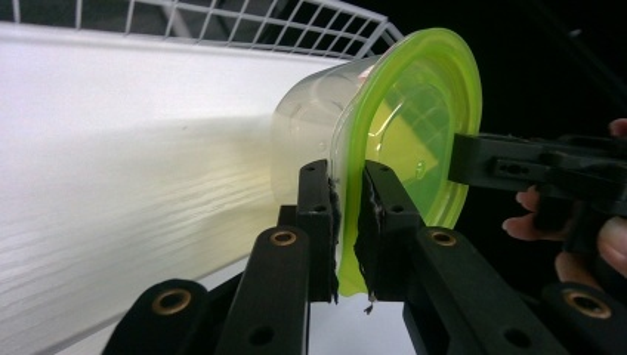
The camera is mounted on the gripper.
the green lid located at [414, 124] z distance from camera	145 mm
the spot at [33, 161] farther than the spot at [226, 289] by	62 mm
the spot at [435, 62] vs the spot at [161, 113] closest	The spot at [435, 62]
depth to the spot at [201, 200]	163 mm
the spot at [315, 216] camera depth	78 mm
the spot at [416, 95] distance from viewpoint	141 mm
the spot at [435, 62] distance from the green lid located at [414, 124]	28 mm
